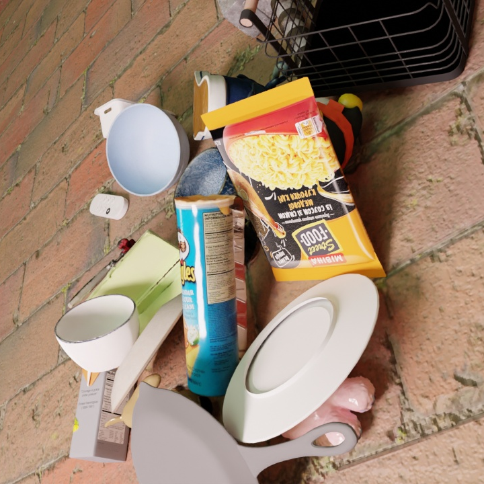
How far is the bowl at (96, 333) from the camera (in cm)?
85.8
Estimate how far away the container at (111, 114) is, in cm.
109.9
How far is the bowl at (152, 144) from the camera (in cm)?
102.2
